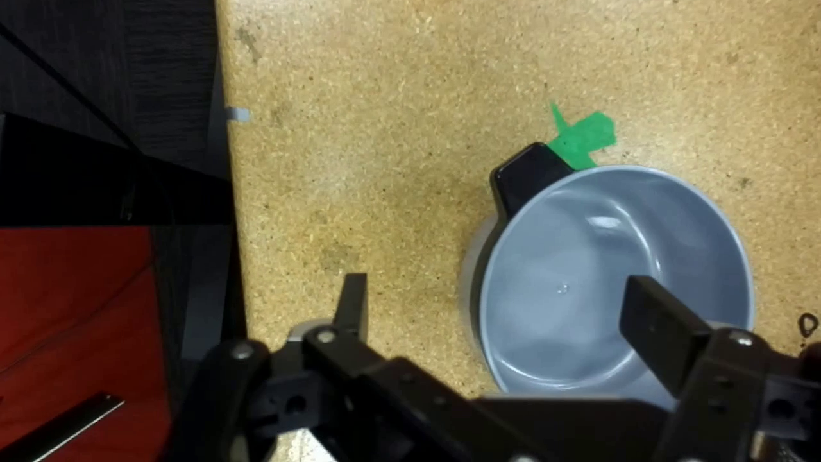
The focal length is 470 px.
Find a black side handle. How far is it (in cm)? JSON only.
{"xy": [534, 169], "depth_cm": 24.8}
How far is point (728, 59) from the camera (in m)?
0.277
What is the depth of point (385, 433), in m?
0.095
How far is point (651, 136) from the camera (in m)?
0.274
